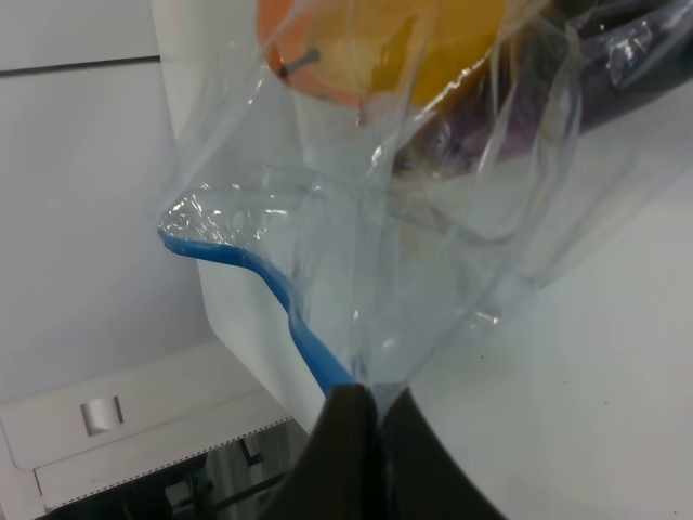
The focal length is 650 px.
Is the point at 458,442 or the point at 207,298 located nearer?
the point at 458,442

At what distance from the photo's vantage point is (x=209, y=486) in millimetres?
2910

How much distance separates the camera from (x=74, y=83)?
26.14 inches

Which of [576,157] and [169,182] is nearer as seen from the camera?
[576,157]

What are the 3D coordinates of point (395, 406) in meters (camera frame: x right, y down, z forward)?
(0.008, 0.023, 0.104)

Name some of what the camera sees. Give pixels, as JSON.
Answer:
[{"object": "bag", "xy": [433, 217]}, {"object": "blue strip", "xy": [293, 314]}]

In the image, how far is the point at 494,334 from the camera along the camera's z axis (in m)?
0.307

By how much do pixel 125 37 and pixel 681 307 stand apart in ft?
2.015

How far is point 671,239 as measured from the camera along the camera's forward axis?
21.7 cm

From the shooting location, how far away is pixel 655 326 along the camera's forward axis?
0.754ft

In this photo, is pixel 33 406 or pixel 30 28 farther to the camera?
pixel 33 406

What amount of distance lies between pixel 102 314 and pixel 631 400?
2.157 feet

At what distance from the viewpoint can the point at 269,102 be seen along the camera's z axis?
46.1 centimetres

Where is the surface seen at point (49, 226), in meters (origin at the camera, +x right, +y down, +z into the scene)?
(-0.315, -0.040, 0.702)

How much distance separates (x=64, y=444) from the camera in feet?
3.752

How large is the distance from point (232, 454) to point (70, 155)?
2028mm

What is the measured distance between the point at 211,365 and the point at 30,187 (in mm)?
636

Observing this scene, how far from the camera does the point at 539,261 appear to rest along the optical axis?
272 millimetres
